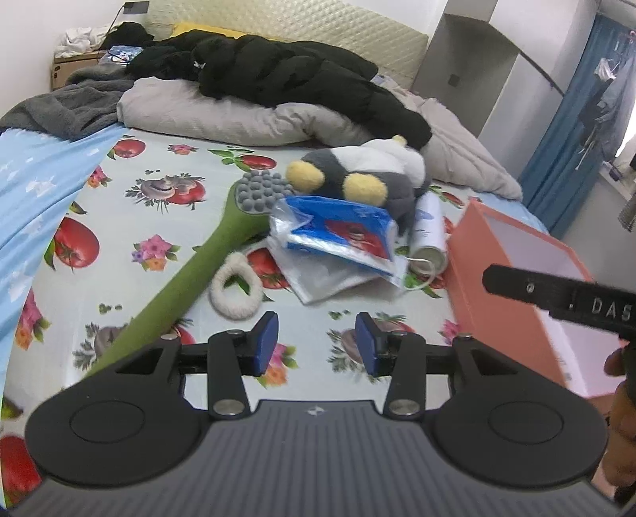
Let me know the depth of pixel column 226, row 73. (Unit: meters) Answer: 0.553 meters
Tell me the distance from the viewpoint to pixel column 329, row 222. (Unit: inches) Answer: 14.2 inches
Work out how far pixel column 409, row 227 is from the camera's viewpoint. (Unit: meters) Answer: 0.498 meters
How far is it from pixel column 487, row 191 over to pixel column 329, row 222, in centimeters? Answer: 74.7 centimeters
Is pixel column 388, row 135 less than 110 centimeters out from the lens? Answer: Yes
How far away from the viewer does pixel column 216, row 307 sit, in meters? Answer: 0.292 meters
